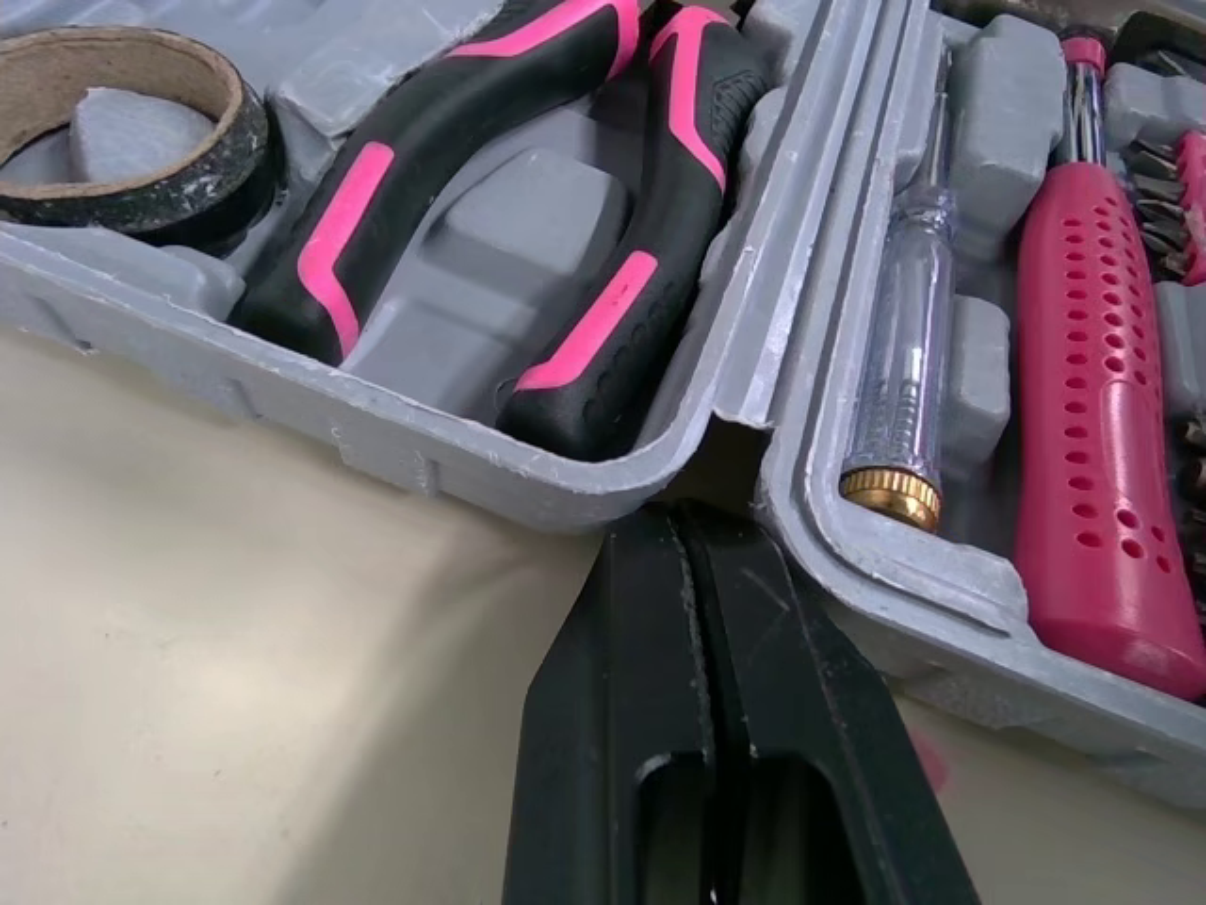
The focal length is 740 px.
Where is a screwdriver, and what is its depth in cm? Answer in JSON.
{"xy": [1095, 555], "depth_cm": 8.6}
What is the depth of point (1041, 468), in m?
0.097
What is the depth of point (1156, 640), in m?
0.081
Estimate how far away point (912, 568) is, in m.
0.080
